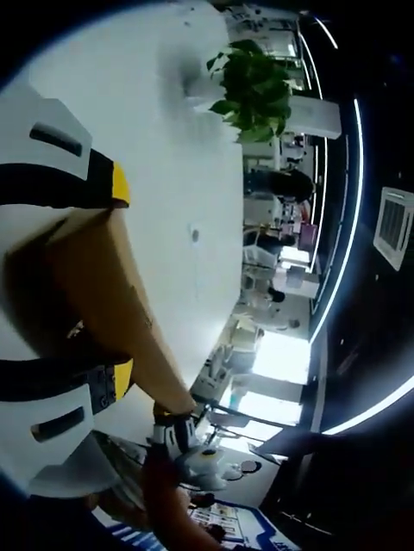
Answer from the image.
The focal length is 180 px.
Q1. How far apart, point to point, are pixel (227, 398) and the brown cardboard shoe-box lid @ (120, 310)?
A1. 2.96 metres

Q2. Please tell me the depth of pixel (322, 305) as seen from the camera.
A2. 5.18 metres

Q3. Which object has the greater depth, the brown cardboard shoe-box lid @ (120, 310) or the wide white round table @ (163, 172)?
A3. the wide white round table

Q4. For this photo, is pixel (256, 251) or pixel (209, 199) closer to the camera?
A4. pixel (209, 199)

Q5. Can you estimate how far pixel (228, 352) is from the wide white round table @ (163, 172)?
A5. 2.82 metres

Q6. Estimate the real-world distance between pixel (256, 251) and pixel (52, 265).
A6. 2.79 metres

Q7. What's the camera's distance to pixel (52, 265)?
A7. 0.07 metres

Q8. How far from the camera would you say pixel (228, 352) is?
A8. 2.78 metres

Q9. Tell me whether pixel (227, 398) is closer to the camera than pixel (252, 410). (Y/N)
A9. Y

